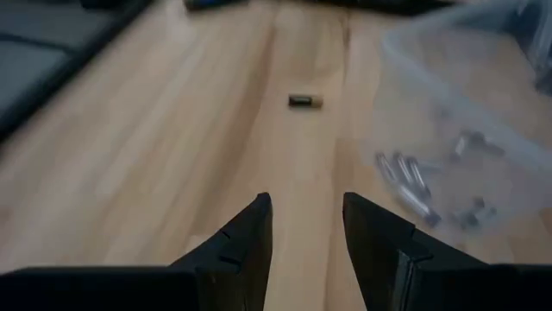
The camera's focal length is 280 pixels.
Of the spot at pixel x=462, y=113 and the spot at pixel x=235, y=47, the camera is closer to the spot at pixel x=462, y=113.
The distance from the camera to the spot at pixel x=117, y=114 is 366 millimetres.
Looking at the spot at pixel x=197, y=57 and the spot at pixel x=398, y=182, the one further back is the spot at pixel x=197, y=57.
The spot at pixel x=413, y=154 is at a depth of 355 millimetres.
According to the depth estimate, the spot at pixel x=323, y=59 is 471 millimetres from the camera.
